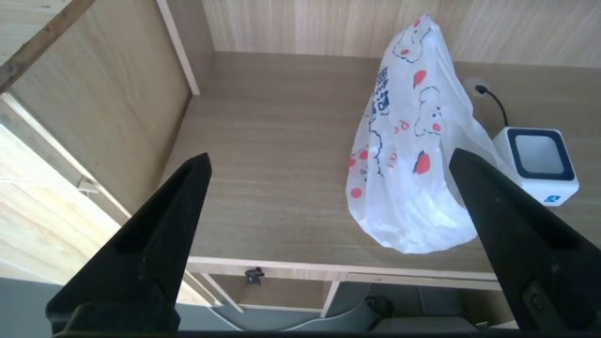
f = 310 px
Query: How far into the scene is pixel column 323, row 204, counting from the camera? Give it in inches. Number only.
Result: 19.3
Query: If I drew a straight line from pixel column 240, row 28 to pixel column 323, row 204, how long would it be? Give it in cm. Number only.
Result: 42.0
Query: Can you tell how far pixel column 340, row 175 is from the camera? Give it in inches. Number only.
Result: 20.5
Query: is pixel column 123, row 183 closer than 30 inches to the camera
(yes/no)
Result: yes
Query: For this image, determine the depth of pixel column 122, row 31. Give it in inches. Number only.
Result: 16.3
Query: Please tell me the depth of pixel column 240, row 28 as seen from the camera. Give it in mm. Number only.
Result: 650
